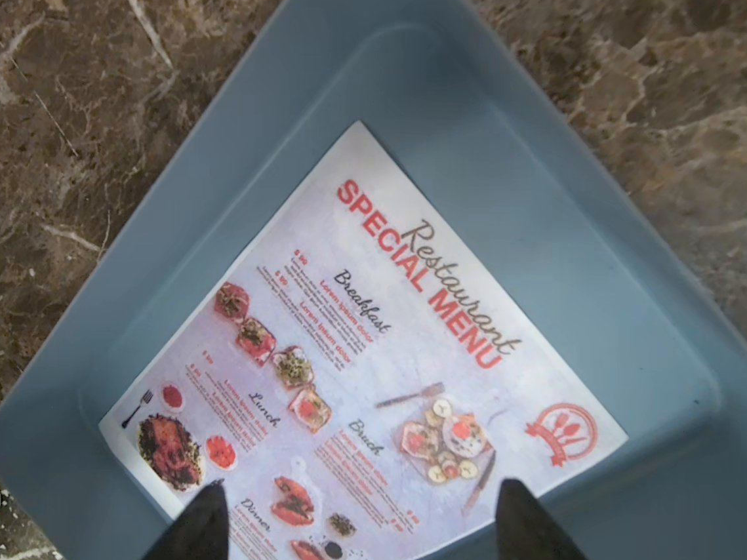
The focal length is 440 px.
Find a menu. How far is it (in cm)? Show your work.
Pixel: (357, 384)
Edges: (226, 274), (453, 541)
Size in the image = sqrt((453 - 226)**2 + (541 - 274)**2) = 350 px
Actual size ~ 13.9 cm
Distance from the camera = focal length * actual size / size in the image = 440 * 13.9 / 350 = 17.5 cm
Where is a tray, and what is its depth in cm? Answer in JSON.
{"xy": [715, 505], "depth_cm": 13.1}
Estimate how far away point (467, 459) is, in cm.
17.0
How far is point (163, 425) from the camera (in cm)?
21.8
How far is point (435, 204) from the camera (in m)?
0.151
